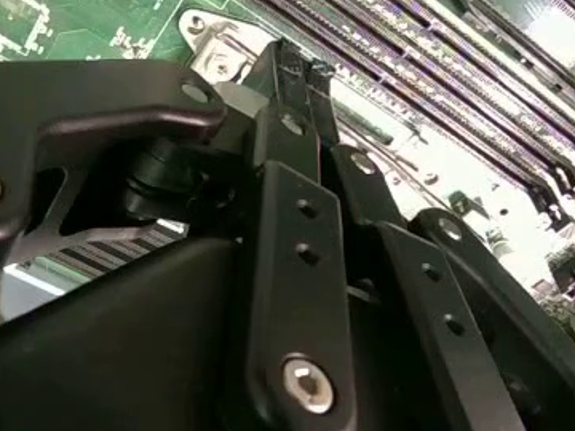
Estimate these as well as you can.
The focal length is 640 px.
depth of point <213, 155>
11.6cm
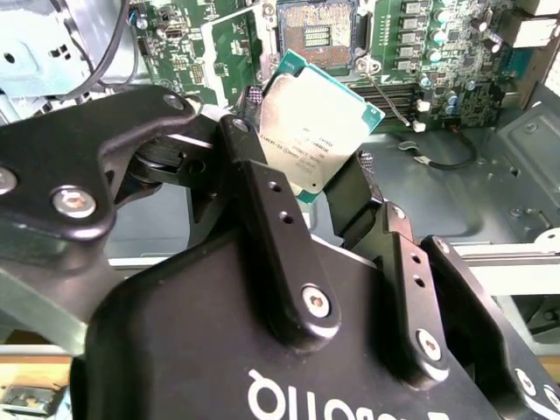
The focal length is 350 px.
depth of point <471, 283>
11.1cm
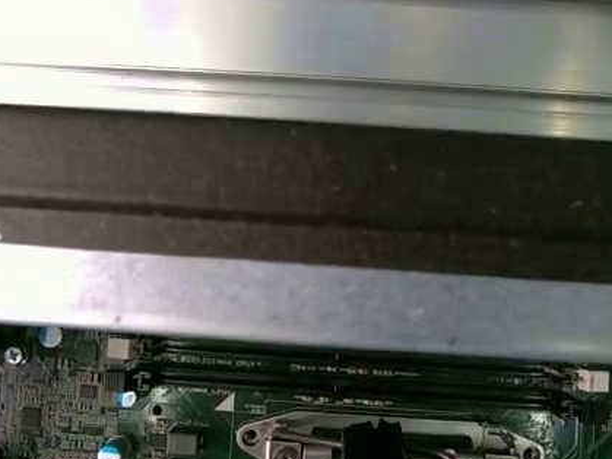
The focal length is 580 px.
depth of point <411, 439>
19.1cm
